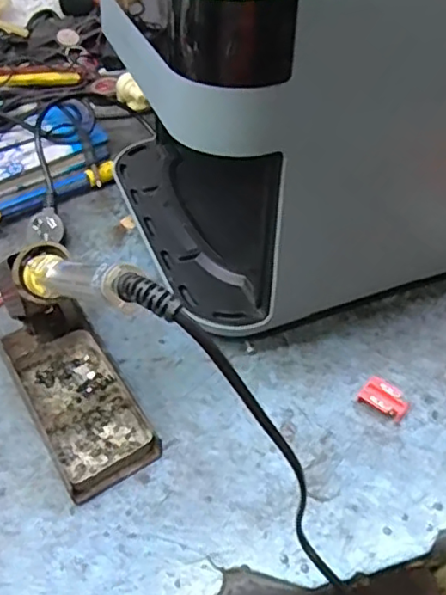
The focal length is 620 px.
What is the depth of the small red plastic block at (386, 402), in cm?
44.0
